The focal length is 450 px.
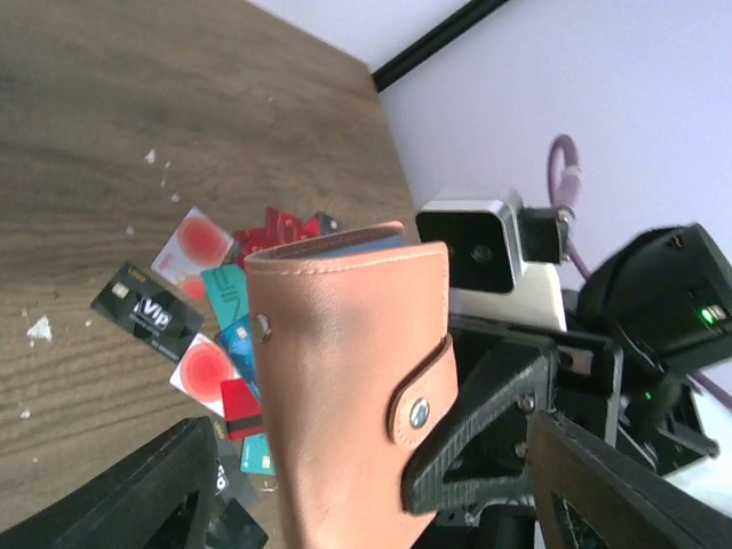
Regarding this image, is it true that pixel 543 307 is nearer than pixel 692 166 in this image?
Yes

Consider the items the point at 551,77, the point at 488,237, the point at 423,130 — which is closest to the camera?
the point at 488,237

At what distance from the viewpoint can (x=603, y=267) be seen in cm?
25.1

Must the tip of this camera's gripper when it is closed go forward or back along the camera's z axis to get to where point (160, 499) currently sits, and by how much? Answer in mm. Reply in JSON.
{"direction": "back", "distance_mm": 24}

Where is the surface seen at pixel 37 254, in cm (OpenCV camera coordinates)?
(-24.9, -1.8, 33.1)

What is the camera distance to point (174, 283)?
40.9 centimetres

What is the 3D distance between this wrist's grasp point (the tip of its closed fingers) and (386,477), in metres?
0.048

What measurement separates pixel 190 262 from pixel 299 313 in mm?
361

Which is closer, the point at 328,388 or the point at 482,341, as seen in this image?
the point at 328,388

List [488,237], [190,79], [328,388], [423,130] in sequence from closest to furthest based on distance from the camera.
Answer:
[328,388], [488,237], [190,79], [423,130]

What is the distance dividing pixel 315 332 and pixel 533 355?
0.106 meters

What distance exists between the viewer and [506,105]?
0.785 m

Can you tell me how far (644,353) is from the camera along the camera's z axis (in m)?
0.236

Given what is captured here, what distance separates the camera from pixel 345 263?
11.0cm

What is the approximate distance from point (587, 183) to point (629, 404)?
0.546 metres

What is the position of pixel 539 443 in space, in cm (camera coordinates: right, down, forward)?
(3.4, 3.3, 8.9)

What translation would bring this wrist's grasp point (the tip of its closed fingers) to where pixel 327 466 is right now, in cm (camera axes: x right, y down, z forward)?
(-1.2, 1.4, 2.1)

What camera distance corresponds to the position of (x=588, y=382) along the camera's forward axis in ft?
0.624

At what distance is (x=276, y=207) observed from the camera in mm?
545

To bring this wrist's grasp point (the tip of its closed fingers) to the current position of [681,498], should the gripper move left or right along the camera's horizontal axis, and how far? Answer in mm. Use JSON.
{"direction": "right", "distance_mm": 41}

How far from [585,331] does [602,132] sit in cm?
57.7

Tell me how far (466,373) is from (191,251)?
12.88 inches

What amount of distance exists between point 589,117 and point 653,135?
3.84 inches

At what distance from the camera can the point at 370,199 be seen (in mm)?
717

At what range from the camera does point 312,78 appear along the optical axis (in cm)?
70.6

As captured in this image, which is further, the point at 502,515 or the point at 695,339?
the point at 502,515

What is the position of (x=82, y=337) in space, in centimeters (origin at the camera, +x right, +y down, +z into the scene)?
(-21.8, 4.5, 33.6)
